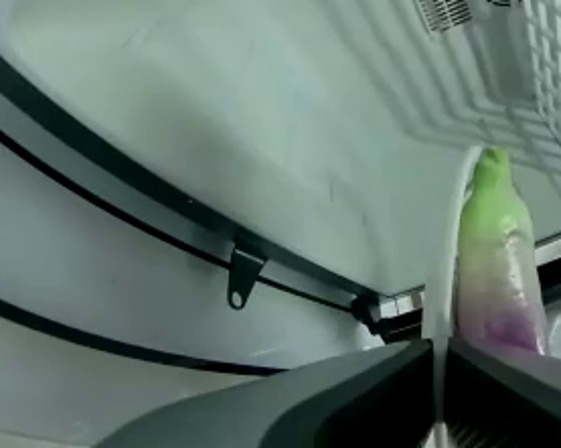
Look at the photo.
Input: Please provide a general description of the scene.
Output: The view shows smooth, pale surfaces with dark curved strips running across the left side and a small dark tab with a hole near the middle. A white lattice structure is visible at the upper right. At the lower right, dark gripper fingers are next to a pale green and purple item that has a glossy, plastic-like surface.
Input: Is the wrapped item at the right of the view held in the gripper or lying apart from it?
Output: Apparently held in the gripper
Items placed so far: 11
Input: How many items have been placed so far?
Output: 11 items
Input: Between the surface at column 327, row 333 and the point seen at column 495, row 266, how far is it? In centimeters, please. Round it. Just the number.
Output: 25
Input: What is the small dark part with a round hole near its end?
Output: It appears to be a small bracket or tab attached to the dark curved edge.
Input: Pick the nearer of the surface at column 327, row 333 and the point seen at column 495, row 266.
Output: point seen at column 495, row 266
